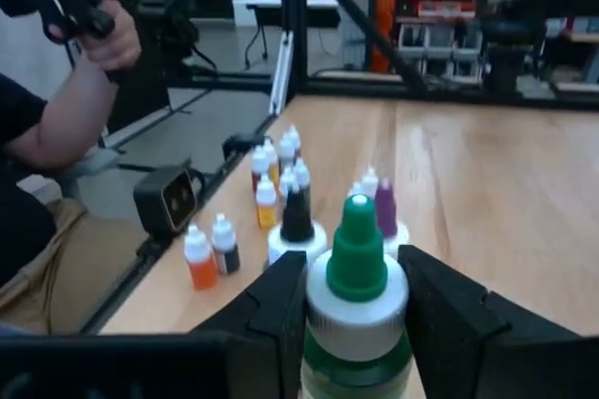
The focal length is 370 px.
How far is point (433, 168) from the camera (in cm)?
43.0
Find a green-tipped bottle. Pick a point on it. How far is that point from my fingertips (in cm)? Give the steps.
Where the fingertips would meet: pixel (352, 259), depth ≈ 10.9 cm
Green-tipped bottle: pixel (356, 364), depth ≈ 9.0 cm
Forward = object depth - fingertip depth = 9.0 - 10.9 = -1.9 cm
Right of the fingertips ≈ -0.1 cm
Down from the fingertips ≈ 2.3 cm
Straight-line distance = √(forward² + right² + down²) = √((-1.9)² + (-0.1)² + 2.3²) = 3.0 cm
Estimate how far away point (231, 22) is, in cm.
549.9
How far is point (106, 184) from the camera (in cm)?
200.5
